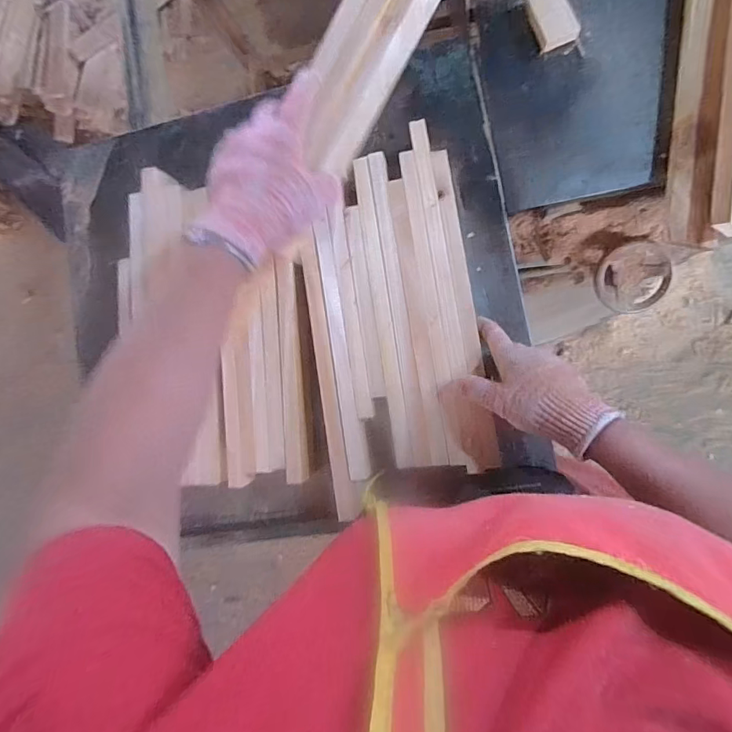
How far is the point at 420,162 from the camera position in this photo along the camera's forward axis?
0.48 meters

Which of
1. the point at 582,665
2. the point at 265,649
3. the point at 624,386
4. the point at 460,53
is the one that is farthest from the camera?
the point at 624,386

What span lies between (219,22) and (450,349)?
1286mm

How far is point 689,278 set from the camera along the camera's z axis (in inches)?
48.47

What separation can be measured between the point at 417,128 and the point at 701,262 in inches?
46.76

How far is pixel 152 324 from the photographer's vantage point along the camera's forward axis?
32.1 centimetres

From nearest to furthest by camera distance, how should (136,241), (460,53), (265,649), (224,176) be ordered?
1. (265,649)
2. (224,176)
3. (460,53)
4. (136,241)

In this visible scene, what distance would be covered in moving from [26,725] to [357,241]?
442 mm

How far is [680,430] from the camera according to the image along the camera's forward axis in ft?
4.20

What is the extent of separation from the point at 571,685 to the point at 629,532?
0.09 meters

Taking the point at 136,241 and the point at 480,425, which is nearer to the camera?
the point at 480,425

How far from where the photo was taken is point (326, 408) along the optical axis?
0.52 meters

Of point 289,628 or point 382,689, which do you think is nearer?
point 382,689

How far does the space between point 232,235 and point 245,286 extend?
0.702 ft

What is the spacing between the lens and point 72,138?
1.57 m

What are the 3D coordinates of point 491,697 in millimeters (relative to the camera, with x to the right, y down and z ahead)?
(53, 135, 196)

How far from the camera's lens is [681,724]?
0.584 ft

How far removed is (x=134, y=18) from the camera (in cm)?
70.8

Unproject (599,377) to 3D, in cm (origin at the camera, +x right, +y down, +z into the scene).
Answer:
(72.0, 2.4, 131.5)

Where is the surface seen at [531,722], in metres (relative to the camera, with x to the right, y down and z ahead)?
(0.065, 0.137, 0.186)

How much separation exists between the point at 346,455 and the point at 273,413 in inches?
4.13

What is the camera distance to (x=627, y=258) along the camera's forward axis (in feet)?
1.86

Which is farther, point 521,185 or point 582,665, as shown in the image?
point 521,185
